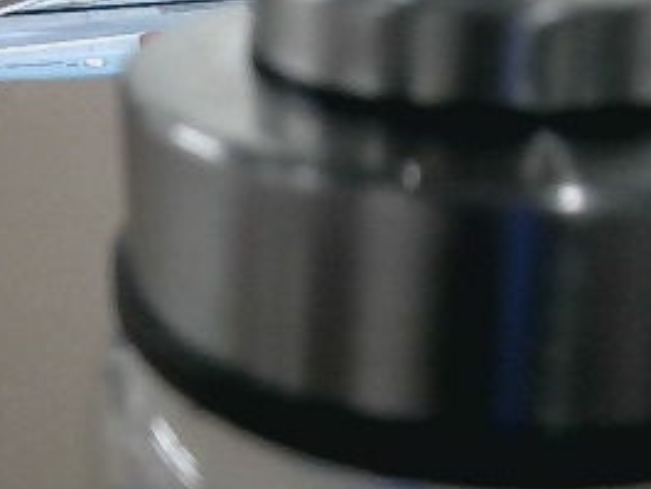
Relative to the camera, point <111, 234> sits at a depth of 45.0cm.
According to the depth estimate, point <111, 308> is 38.5cm from the camera.
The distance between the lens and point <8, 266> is 42.4cm.
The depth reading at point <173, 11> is 105.8cm.
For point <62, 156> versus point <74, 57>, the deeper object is point <74, 57>.
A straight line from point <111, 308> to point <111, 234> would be 7.1cm long.
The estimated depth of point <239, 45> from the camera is 39.7cm.
